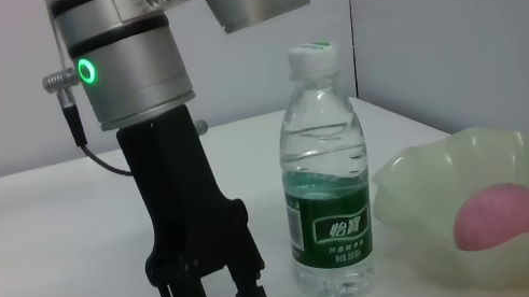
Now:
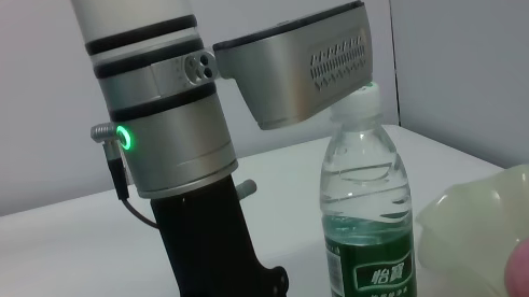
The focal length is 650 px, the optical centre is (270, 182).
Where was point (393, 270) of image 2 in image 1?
[350, 223]
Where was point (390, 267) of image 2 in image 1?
[347, 220]
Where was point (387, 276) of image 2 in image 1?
[344, 228]
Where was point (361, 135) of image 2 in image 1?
[319, 94]
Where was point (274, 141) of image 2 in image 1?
[235, 113]
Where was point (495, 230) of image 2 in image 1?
[446, 190]
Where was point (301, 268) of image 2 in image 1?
[262, 229]
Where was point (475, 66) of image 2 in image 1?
[429, 37]
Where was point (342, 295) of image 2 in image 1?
[301, 249]
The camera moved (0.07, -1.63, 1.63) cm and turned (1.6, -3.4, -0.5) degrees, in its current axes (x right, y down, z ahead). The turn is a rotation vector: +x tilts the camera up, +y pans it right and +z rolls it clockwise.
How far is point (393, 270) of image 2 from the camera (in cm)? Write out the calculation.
Same point in image 1: (350, 223)
Lens distortion: small
Corrected for the turn = (350, 223) rotated by (-1.6, 3.4, 0.5) degrees = (389, 243)
Shift in y = 243 - 270 = -27 px
Pixels from centre = 243 - 182 = 61 px
Depth = (focal length * move down - pixels from centre * move ahead) / shift = (650 * (-1.63) - 61 * 1.63) / (-27) = (-1059.5 - 99.43) / (-27) = -1158.93 / (-27) = 42.9 cm
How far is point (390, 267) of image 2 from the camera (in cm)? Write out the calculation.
Same point in image 1: (347, 220)
Lens distortion: small
Corrected for the turn = (347, 220) rotated by (-1.6, 3.4, 0.5) degrees = (386, 240)
Shift in y = 240 - 267 = -27 px
Pixels from centre = 240 - 182 = 58 px
Depth = (focal length * move down - pixels from centre * move ahead) / shift = (650 * (-1.63) - 58 * 1.63) / (-27) = (-1059.5 - 94.54) / (-27) = -1154.04 / (-27) = 42.7 cm
